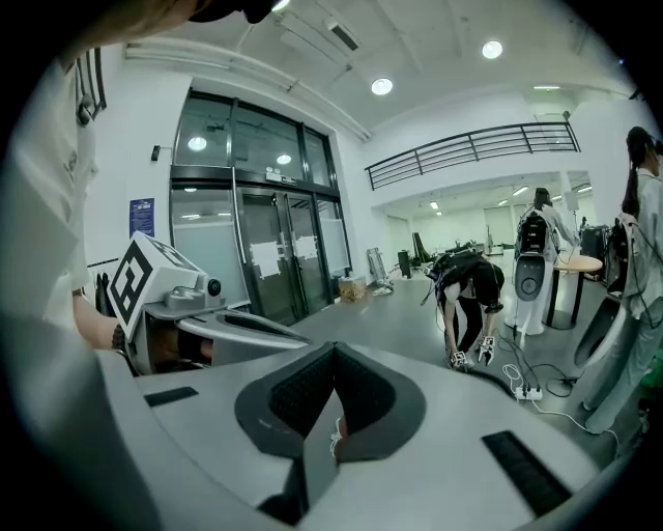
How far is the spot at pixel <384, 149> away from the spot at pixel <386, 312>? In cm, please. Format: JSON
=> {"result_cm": 510.3}
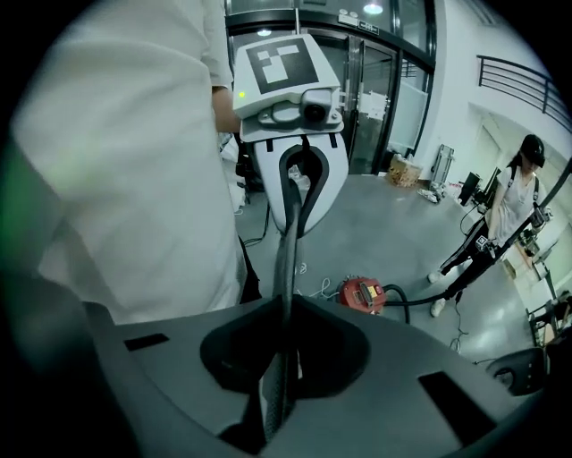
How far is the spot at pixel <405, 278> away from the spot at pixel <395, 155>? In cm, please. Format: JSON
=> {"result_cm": 262.5}
